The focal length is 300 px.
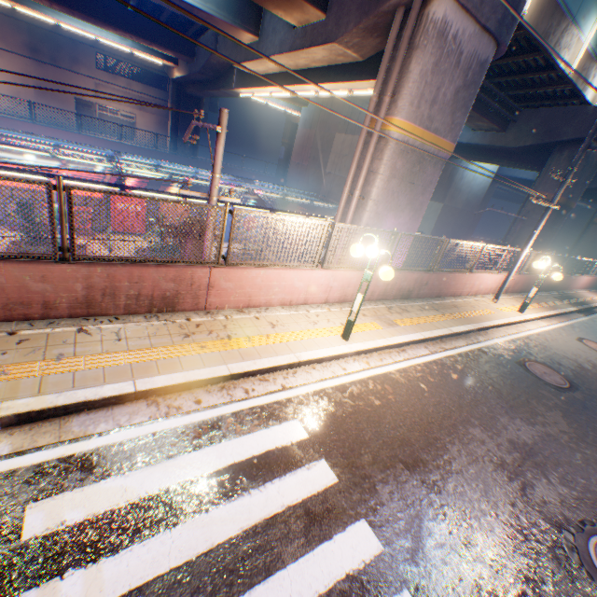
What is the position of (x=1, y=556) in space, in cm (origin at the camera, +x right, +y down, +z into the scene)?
(-253, 219, 254)

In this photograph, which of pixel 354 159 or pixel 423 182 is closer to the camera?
pixel 354 159

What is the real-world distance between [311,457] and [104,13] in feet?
90.1

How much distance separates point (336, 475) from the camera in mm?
3990

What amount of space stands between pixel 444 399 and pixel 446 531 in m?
2.80

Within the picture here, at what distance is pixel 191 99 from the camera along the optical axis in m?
31.0

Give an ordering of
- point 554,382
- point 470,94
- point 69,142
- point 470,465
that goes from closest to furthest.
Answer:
point 470,465
point 554,382
point 470,94
point 69,142

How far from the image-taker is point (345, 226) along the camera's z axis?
23.8ft

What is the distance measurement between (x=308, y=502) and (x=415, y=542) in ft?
4.31

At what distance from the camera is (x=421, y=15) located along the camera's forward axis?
308 inches

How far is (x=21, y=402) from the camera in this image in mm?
3578

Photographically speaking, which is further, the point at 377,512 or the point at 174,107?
the point at 174,107

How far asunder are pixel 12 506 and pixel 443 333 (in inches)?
355

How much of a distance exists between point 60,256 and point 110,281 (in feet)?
2.65

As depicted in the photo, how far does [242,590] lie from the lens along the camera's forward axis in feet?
8.96

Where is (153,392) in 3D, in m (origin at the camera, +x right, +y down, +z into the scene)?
(-2.09, 1.35, 4.30)

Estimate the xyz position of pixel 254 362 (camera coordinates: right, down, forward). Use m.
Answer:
(-0.79, 1.14, 5.32)

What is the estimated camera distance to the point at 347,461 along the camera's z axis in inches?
166

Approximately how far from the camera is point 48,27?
3131 cm

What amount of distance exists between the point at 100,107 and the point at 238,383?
46214 mm

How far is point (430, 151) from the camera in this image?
32.2 ft

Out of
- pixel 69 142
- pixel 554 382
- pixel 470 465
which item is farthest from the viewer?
pixel 69 142

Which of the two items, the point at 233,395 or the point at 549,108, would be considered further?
the point at 549,108
